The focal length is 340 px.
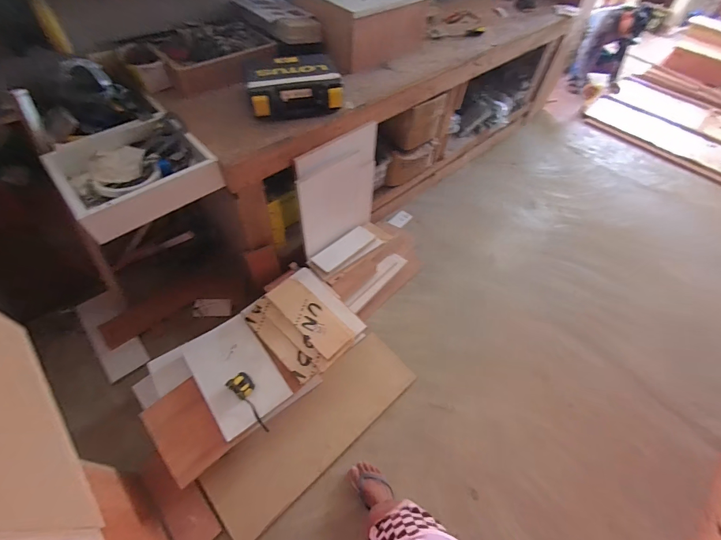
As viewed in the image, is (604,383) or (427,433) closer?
(427,433)

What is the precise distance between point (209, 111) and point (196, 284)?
839 mm

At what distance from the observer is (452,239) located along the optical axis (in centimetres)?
206.5

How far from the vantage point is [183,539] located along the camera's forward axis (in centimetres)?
115.6

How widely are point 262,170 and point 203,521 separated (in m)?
1.244

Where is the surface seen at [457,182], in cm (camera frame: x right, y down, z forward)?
(69.4, -63.5, 242.3)

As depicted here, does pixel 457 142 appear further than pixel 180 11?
Yes

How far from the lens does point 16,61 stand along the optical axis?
103.9cm

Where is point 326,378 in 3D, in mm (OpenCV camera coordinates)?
(-147, 461, 1456)

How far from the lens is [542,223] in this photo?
7.509 feet

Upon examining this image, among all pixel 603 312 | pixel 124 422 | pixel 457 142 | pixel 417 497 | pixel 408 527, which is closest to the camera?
pixel 408 527

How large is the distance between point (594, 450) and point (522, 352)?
0.488 metres

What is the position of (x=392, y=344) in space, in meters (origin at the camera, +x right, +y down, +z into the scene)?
(0.145, 0.335, 1.545)

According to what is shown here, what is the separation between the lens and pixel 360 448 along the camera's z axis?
4.607 ft

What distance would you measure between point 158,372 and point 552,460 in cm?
167.0

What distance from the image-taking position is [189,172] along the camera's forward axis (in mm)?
1060

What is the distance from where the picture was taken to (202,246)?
1719 millimetres

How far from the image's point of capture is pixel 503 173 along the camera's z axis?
2434 millimetres

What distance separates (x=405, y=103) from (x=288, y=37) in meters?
0.556

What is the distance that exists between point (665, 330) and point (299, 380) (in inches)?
71.70

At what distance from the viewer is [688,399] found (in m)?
1.571

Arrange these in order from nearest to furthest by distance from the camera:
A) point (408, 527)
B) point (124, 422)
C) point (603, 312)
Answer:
point (408, 527)
point (124, 422)
point (603, 312)

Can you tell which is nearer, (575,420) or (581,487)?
(581,487)
